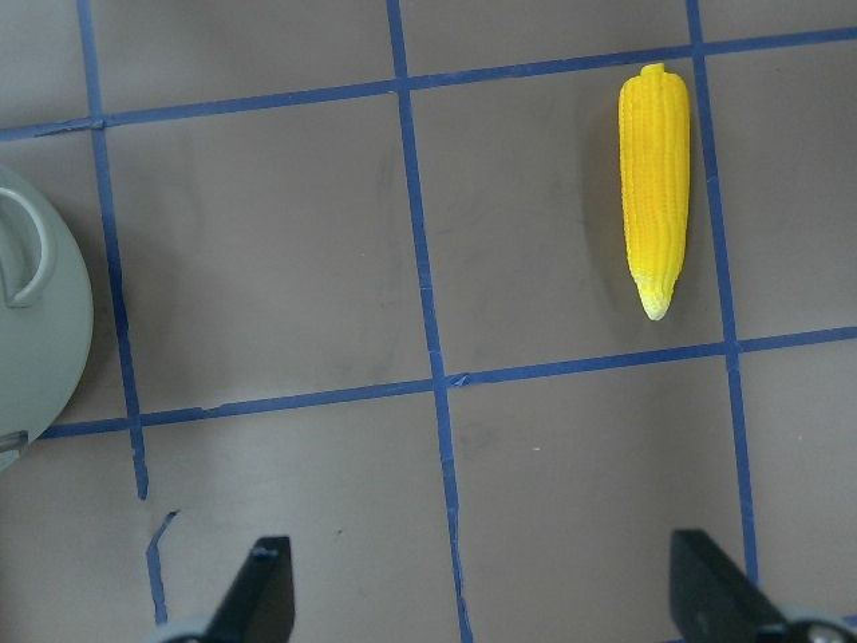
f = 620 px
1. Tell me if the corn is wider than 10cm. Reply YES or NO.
NO
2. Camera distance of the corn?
About 44.7cm
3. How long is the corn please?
About 18.7cm
